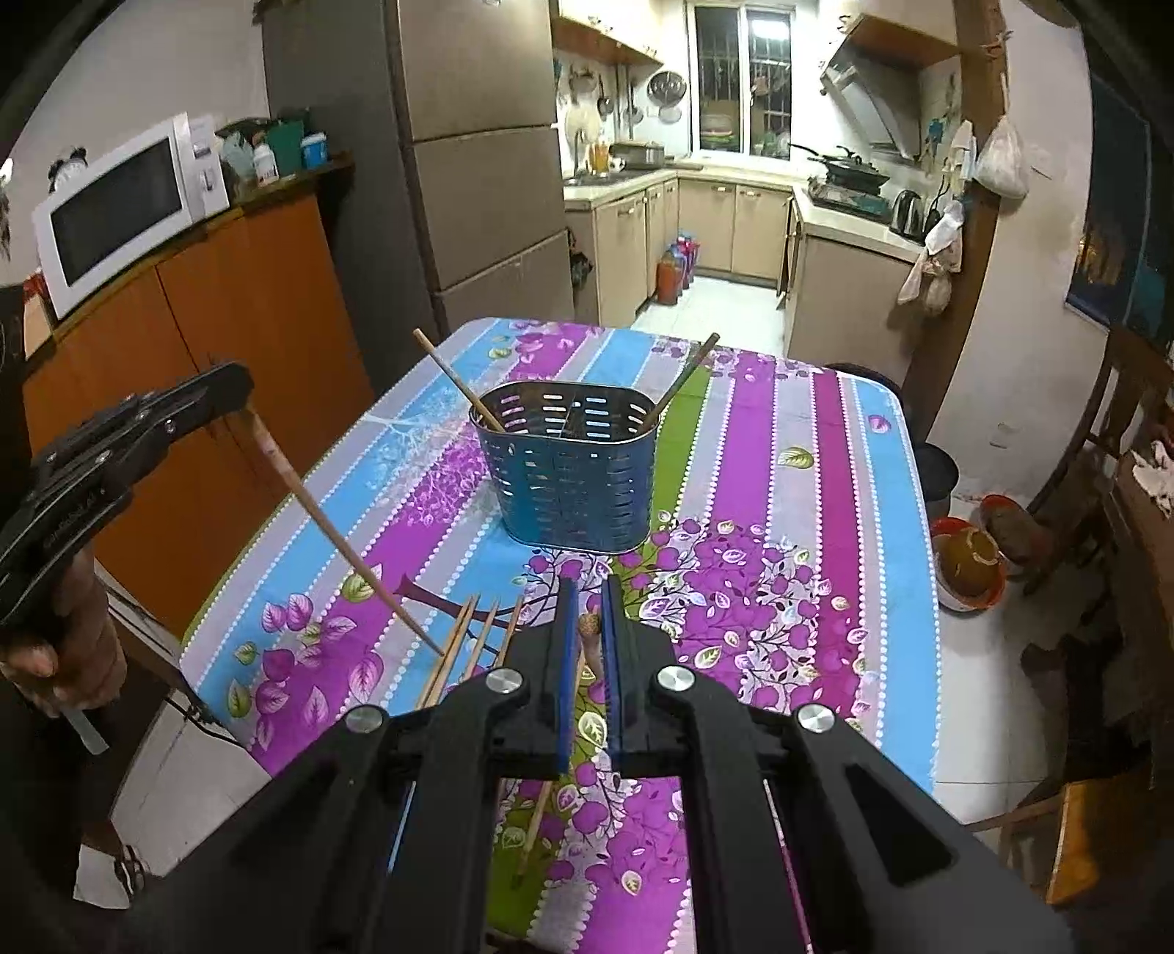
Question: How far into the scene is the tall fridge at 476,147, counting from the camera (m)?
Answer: 0.798m or so.

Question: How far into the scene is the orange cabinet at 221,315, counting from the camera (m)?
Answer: 0.629m or so.

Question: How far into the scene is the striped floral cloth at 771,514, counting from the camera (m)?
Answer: 0.451m or so.

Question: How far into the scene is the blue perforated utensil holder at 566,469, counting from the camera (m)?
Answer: 0.355m or so.

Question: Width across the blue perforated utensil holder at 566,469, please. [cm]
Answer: I'd say 14.0cm.

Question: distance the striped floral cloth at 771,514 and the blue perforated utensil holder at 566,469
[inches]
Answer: About 9.3in apart.

